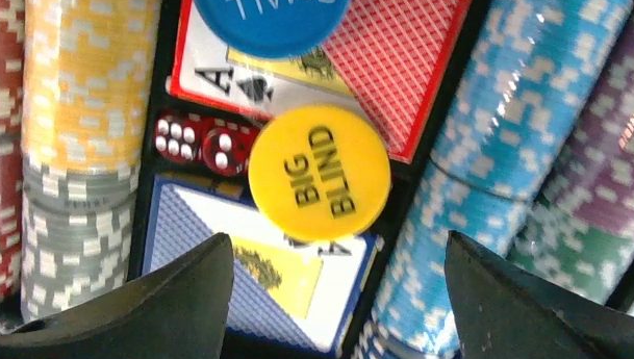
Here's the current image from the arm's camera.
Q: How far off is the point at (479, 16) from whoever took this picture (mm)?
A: 145 millimetres.
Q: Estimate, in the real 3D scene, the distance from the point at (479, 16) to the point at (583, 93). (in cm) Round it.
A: 4 centimetres.
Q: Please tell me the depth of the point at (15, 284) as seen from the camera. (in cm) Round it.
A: 20 centimetres.
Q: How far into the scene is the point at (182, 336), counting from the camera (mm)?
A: 100 millimetres.
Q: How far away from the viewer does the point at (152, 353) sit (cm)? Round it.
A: 9 centimetres.
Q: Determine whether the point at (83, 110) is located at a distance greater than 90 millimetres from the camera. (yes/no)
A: Yes.
